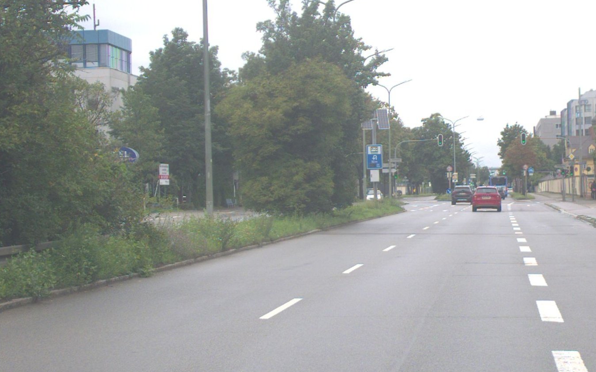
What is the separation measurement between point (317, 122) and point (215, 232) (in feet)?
67.2

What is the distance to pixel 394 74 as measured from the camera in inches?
2389

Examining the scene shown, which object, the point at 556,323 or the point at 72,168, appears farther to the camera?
the point at 72,168

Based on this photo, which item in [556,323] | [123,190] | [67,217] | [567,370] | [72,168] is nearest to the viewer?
[567,370]

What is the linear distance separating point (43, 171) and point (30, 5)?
89.7 inches

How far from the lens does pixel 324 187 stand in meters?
51.4

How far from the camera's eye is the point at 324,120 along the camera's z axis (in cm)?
5268

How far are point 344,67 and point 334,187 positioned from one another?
4369 millimetres

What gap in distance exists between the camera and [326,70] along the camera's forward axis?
173 ft

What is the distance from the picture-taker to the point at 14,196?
2072 centimetres

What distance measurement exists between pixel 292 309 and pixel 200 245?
34.4 ft

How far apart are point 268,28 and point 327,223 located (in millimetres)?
8543

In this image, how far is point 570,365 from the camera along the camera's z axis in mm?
12671

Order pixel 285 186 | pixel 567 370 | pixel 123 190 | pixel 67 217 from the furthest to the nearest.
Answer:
pixel 285 186 → pixel 123 190 → pixel 67 217 → pixel 567 370

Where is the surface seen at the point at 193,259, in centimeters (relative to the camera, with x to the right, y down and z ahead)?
(-195, 137, 2818)

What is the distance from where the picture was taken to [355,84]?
52559 millimetres

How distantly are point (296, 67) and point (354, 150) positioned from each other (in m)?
5.56

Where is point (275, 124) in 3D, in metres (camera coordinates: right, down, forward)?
(-0.75, -2.10, 51.99)

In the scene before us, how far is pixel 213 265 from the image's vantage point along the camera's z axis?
28694mm

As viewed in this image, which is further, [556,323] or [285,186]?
[285,186]

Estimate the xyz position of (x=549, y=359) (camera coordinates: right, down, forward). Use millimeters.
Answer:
(2190, 1506, 13116)

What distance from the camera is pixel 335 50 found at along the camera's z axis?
53813 millimetres

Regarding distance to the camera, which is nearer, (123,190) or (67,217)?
(67,217)
